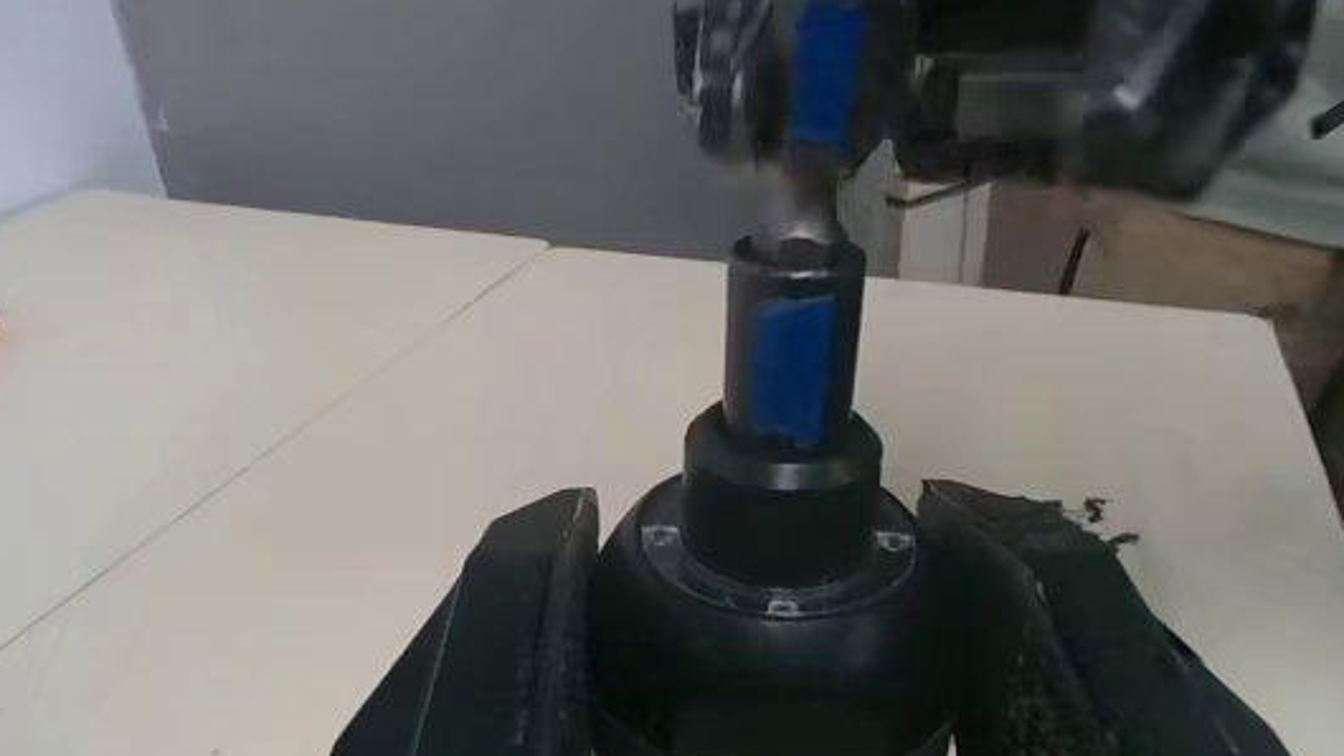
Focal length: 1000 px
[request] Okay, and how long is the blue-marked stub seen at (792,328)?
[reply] Judging from the image, the blue-marked stub seen at (792,328) is about 1.1 cm long.
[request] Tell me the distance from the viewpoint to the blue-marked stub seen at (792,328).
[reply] Seen from the camera, the blue-marked stub seen at (792,328) lies at a depth of 7.5 cm.
